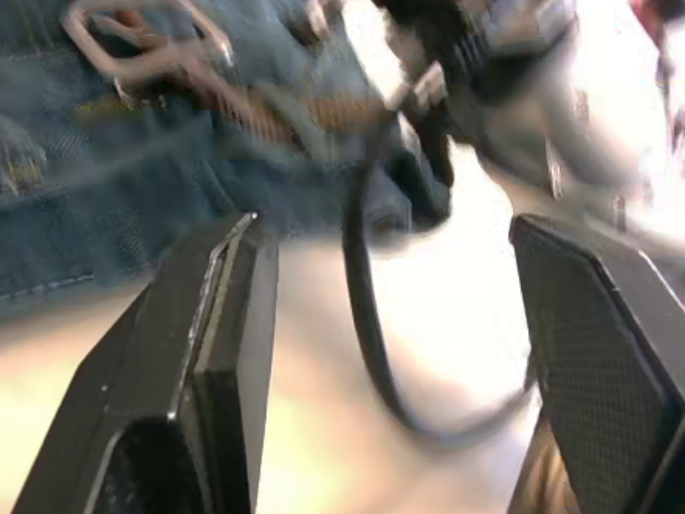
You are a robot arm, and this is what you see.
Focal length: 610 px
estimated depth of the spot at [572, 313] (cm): 8
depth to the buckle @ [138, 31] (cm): 20
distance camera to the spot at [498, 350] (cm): 34
